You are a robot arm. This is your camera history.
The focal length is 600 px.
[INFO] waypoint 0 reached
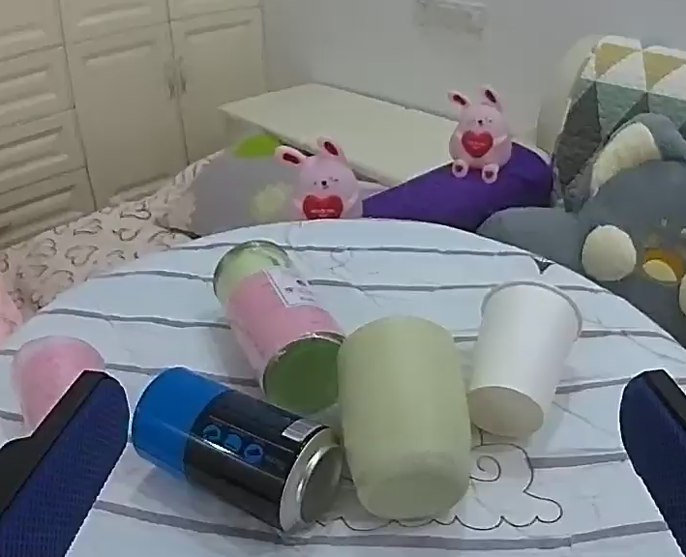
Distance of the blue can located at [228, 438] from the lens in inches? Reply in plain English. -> Roughly 12.1 inches from the viewpoint.
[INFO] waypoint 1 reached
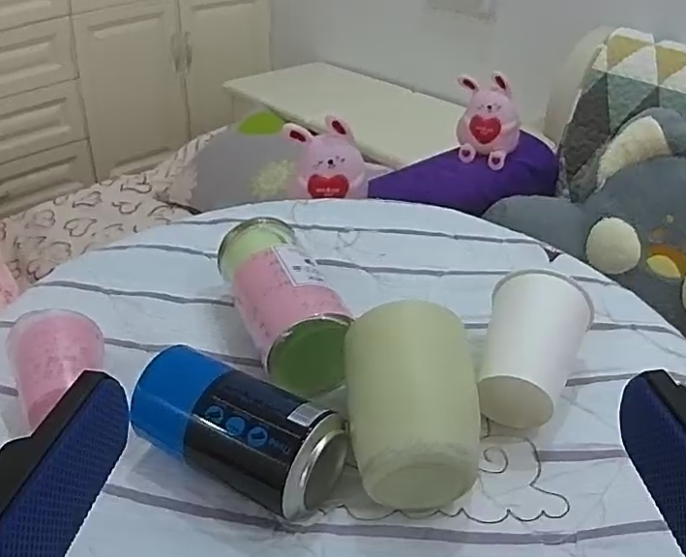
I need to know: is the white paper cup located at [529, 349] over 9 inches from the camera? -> yep
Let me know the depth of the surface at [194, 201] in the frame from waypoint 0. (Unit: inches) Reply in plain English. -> I'd estimate 58.0 inches.
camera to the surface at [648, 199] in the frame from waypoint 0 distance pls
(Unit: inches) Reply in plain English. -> That's 33.3 inches.
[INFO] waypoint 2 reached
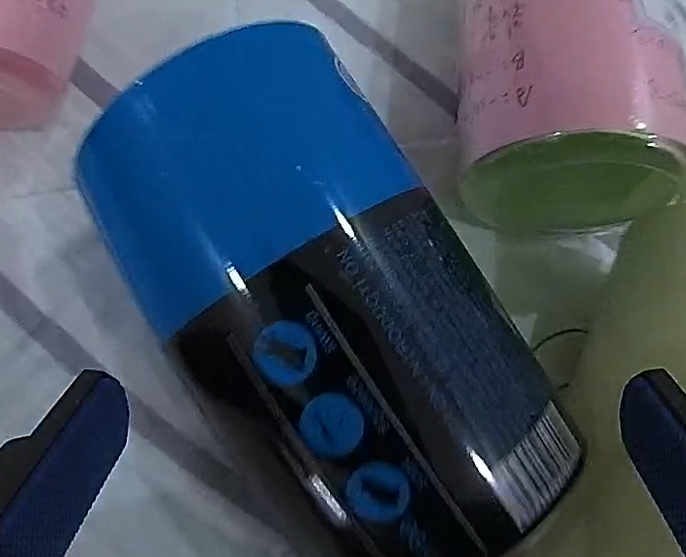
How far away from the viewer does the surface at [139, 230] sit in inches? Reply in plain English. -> 4.0 inches or so.
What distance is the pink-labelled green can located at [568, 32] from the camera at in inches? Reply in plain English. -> The pink-labelled green can located at [568, 32] sits about 4.9 inches away.
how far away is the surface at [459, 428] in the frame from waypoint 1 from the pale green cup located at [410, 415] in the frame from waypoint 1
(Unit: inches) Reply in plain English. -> I'd say 1.0 inches.
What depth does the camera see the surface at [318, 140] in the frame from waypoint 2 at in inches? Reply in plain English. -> Somewhere near 3.9 inches.
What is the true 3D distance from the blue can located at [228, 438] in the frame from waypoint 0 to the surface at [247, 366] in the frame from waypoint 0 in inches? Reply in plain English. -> ~5.2 inches
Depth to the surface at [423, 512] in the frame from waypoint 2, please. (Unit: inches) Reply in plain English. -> 3.7 inches.
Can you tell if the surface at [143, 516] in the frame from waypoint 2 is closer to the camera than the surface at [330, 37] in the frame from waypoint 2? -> yep
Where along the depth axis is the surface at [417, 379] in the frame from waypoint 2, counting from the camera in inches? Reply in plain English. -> Approximately 3.7 inches.
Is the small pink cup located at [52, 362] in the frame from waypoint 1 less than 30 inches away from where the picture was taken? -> yep
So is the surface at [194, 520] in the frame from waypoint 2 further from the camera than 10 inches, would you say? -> nope
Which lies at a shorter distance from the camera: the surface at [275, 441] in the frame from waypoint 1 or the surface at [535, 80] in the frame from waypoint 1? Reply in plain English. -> The surface at [275, 441] in the frame from waypoint 1.
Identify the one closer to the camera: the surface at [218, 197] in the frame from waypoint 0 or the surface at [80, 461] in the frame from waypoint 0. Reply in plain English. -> The surface at [80, 461] in the frame from waypoint 0, by the look of it.
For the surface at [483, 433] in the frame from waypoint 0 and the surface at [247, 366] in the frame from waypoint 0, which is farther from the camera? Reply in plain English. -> The surface at [247, 366] in the frame from waypoint 0, by depth.
